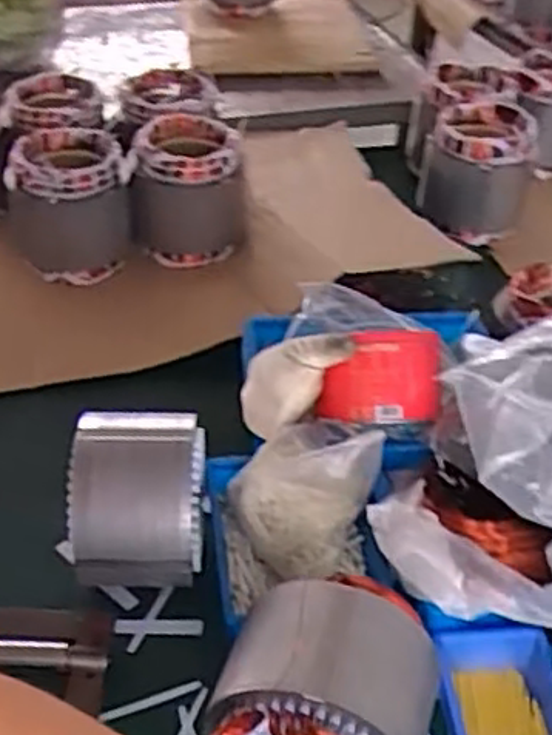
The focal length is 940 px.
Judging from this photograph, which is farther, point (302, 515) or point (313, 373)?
point (313, 373)

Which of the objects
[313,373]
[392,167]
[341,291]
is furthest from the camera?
[392,167]

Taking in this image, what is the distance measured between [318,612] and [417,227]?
2.685ft

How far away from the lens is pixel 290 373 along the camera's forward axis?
937 mm

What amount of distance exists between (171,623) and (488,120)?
3.017 ft

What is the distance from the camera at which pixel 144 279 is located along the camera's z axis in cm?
133.3

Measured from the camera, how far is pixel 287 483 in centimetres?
84.2

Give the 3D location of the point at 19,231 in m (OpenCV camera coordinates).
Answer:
(-0.387, -0.203, 1.433)

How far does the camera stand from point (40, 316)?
1.336 metres

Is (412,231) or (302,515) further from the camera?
(412,231)

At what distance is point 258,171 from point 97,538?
794mm

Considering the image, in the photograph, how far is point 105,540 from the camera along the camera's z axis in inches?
32.11

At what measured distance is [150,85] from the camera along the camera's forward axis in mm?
1417

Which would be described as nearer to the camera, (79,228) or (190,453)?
(190,453)

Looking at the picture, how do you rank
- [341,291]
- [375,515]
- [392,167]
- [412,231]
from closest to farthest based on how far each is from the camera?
1. [375,515]
2. [341,291]
3. [412,231]
4. [392,167]

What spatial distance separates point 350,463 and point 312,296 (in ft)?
1.002

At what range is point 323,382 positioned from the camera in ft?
3.061

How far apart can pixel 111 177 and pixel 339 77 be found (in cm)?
72.2

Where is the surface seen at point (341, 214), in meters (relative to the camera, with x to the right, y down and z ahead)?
(0.096, -0.223, 1.411)

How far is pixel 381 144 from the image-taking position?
5.549 feet

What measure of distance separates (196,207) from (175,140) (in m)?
0.094

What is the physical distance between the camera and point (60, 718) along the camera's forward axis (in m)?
0.339

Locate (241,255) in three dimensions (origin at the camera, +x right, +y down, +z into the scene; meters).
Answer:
(-0.049, -0.156, 1.334)
